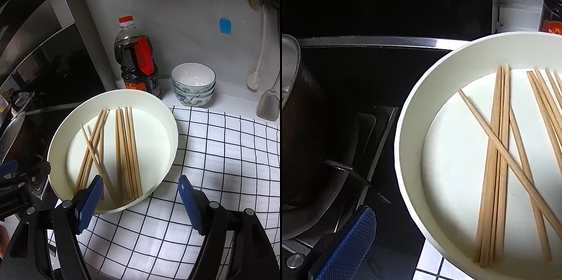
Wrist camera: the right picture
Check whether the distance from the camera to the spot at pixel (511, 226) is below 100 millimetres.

No.

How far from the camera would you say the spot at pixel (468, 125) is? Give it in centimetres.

29.0

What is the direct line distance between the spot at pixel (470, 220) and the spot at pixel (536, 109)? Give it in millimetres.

153

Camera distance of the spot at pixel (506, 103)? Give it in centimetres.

28.5

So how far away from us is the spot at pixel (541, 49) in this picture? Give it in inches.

11.2

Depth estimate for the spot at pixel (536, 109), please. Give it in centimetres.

28.2

